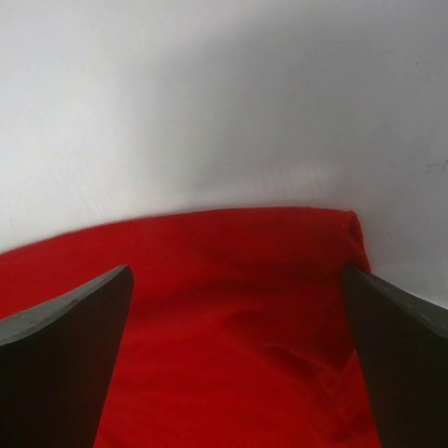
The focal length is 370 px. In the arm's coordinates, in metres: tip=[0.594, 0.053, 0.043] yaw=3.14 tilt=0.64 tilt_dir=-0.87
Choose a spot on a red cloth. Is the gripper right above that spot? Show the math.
Red cloth: at (237, 357)
Going straight down, the gripper lands at: (259, 246)
Offset right in the picture ≈ -0.013 m
Offset up in the picture ≈ -0.073 m
Picture right, in the arm's axes = (cos(yaw), sin(yaw)) = (cos(3.14), sin(3.14)) = (-1.000, 0.002)
Picture up, in the arm's axes = (-sin(yaw), cos(yaw)) = (-0.002, -1.000)
Move = offset right × picture right + offset up × picture up = -0.013 × (-1.000, 0.002) + (-0.073) × (-0.002, -1.000) = (0.013, 0.073) m
Target = tip + move = (0.594, 0.053) + (0.013, 0.073) = (0.607, 0.126) m
Distance to move = √(0.013² + 0.073²) = 0.074 m
Lined up (within 0.02 m)? 0.074 ≥ 0.02, so no
